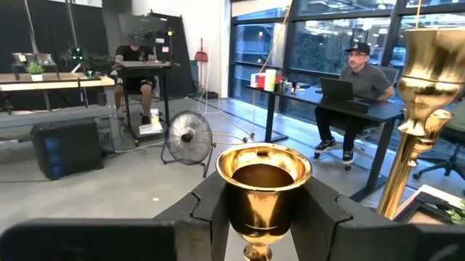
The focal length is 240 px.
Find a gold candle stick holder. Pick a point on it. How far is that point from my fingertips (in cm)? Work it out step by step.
Where the fingertips would meet: pixel (256, 174), depth ≈ 11.0 cm
Gold candle stick holder: pixel (264, 170), depth ≈ 10.3 cm
Forward = object depth − fingertip depth = 10.3 − 11.0 = -0.7 cm
Right of the fingertips ≈ 0.3 cm
Down from the fingertips ≈ -0.3 cm
Distance = √(forward² + right² + down²) = √((-0.7)² + 0.3² + (-0.3)²) = 0.8 cm
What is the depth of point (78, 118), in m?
2.367
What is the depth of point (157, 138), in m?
3.317
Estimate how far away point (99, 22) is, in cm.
386.1
